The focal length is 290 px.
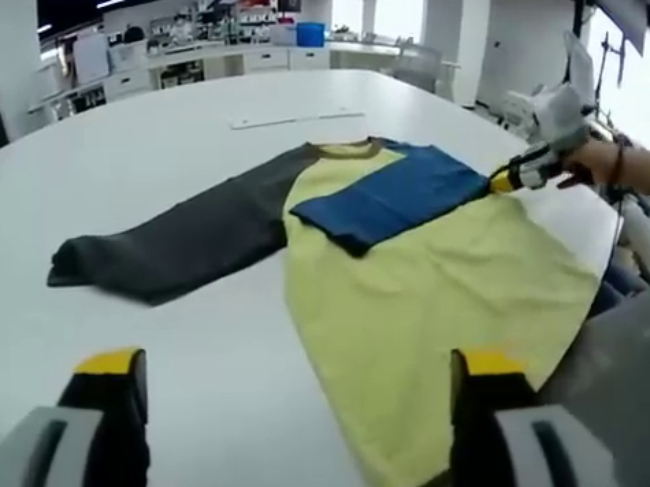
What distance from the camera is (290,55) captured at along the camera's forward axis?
2.106 meters

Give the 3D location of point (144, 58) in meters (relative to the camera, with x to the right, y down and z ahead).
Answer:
(-1.368, -1.446, 1.566)

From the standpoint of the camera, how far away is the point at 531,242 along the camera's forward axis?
12.21 inches

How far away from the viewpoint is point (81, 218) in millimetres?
282

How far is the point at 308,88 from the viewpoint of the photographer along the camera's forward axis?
2.599 ft

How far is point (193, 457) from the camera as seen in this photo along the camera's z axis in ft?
0.421

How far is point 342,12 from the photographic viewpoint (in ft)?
15.716

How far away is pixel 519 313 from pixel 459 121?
626 millimetres

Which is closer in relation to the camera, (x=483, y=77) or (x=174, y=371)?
(x=174, y=371)

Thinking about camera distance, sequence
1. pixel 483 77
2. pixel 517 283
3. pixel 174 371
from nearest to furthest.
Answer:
pixel 174 371 < pixel 517 283 < pixel 483 77

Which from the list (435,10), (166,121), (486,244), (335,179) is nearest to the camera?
(486,244)

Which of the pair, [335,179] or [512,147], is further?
[512,147]

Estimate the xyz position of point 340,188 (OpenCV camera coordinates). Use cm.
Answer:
(1.9, -6.9, 35.6)

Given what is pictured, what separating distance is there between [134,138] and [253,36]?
551.8cm

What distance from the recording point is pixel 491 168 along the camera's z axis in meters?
0.467

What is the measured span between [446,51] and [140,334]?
15.270ft

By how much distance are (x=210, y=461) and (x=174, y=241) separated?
208 millimetres

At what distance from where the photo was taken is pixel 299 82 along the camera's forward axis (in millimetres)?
854

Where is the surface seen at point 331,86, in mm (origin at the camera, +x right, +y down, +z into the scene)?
(31, -495, 821)

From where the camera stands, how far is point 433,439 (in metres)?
0.150

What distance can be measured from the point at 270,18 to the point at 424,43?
3.044m

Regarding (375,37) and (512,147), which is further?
(375,37)

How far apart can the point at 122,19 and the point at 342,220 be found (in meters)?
6.594
